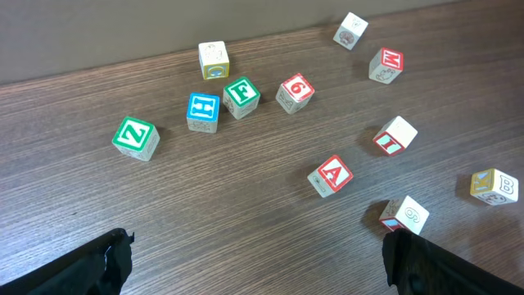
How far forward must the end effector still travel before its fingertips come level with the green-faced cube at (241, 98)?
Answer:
It's 8.2 inches.
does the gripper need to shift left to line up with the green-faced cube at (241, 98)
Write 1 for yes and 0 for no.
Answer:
1
